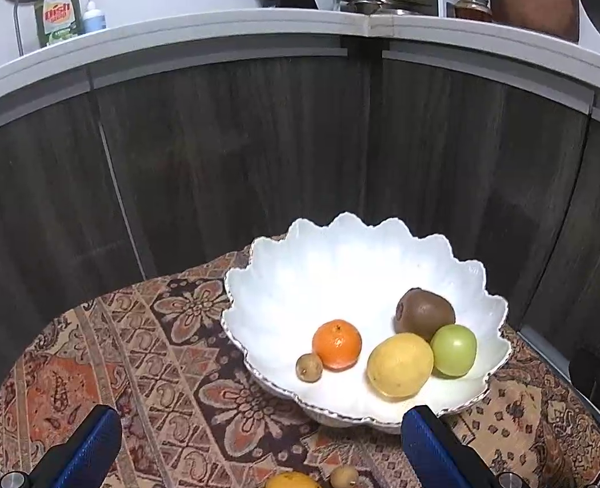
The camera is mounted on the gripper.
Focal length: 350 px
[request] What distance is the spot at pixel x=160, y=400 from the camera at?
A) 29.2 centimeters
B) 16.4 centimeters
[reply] A) 29.2 centimeters
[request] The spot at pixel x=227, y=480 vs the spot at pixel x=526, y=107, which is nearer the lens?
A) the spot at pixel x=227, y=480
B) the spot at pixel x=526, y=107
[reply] A) the spot at pixel x=227, y=480
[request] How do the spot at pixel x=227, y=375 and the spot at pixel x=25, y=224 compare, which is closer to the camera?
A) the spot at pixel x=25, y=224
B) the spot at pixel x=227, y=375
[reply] B) the spot at pixel x=227, y=375
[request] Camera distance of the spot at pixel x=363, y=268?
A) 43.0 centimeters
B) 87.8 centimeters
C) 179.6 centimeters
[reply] A) 43.0 centimeters
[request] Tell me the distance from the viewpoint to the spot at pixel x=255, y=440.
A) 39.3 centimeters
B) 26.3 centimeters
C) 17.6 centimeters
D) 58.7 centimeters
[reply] B) 26.3 centimeters
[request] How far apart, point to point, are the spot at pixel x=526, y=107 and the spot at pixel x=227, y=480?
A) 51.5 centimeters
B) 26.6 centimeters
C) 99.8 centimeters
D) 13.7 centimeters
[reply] A) 51.5 centimeters
